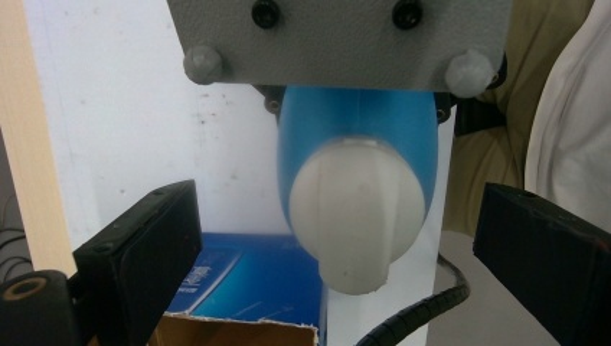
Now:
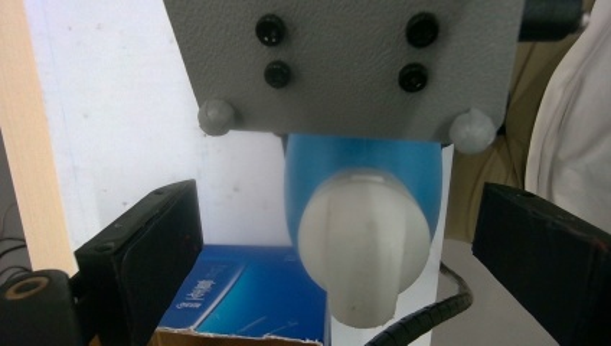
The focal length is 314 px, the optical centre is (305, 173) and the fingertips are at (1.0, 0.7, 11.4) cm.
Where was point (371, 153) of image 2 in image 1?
[365, 120]
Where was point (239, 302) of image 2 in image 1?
[236, 287]
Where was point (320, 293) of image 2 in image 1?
[317, 280]
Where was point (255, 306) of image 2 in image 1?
[252, 291]
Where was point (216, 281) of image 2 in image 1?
[213, 268]
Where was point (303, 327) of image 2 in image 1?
[298, 312]
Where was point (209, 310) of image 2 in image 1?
[205, 295]
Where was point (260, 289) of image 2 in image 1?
[256, 275]
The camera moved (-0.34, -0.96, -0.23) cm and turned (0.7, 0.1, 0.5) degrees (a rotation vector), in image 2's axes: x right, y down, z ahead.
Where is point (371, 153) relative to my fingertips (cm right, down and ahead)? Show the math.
In image 1: (365, 120)
Lens distortion: small
With the camera's turn undone = (365, 120) rotated by (-0.7, -0.1, -0.5) degrees = (364, 123)
Shift in y = 123 - 153 = -30 px
Pixels from centre = 123 - 173 = -50 px
Depth = (focal length × move down - pixels from centre × move ahead) / shift = (314 × (-0.96) - (-50) × (-0.23)) / (-30) = (-301.44 - 11.5) / (-30) = -312.94 / (-30) = 10.4 cm
Right of the camera = (x - centre x) × depth / focal length = (371 - 305) × 10.4 / 314 = 2.2 cm
Down from the camera = (y - centre y) × depth / focal length = (153 - 173) × 10.4 / 314 = -0.7 cm
From the fingertips = (right, down, depth) - fingertips = (2.2, -0.7, 10.4) - (1.0, 0.7, 11.4) = (1.2, -1.4, -1.0) cm
Would closing now pinch that exact spot? maybe
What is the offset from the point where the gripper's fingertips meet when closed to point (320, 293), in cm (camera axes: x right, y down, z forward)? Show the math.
In image 1: (317, 280)
Lens distortion: small
With the camera's turn undone = (317, 280) rotated by (-0.7, -0.1, -0.5) degrees = (317, 284)
Shift in y = 284 - 293 = -9 px, too small to triangulate
Depth ≈ 30.3 cm
Right of the camera = (x - centre x) × depth / focal length = (320 - 305) × 30.3 / 314 = 1.4 cm
Down from the camera = (y - centre y) × depth / focal length = (293 - 173) × 30.3 / 314 = 11.6 cm
From the fingertips = (right, down, depth) - fingertips = (1.4, 11.6, 30.3) - (1.0, 0.7, 11.4) = (0.4, 10.9, 18.9) cm
Would closing now pinch that exact spot? no
